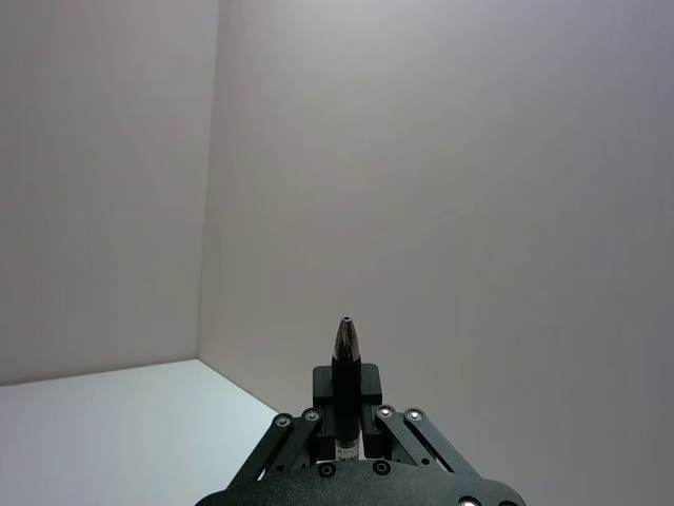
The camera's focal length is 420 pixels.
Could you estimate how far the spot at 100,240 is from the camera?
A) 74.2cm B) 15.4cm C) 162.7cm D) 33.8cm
A) 74.2cm
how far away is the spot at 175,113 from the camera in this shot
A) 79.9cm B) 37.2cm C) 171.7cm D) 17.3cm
A) 79.9cm
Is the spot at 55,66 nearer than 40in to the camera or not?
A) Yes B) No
A) Yes
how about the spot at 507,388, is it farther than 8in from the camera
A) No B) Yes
B) Yes
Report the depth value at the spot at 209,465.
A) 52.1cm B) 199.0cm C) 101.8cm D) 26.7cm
A) 52.1cm
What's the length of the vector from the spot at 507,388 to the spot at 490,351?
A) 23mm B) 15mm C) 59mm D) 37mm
D) 37mm
